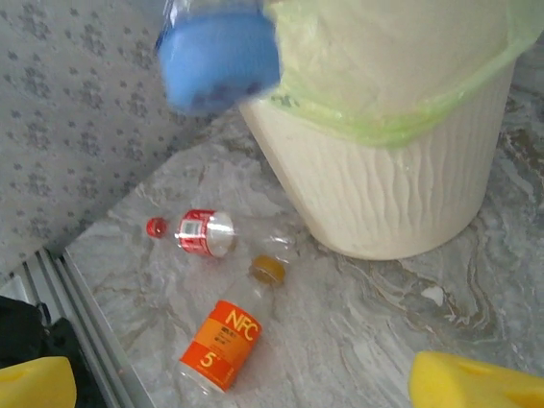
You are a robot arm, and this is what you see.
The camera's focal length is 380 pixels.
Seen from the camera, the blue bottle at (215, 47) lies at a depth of 3.4 in.
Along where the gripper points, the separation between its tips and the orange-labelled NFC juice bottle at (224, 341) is 8.7 in.
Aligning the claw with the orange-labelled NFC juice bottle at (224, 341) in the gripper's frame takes 0.5 in left and 7.3 in down.
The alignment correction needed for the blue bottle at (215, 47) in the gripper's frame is 0.2 in left and 2.9 in up.
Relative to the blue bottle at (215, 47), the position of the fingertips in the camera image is lower.
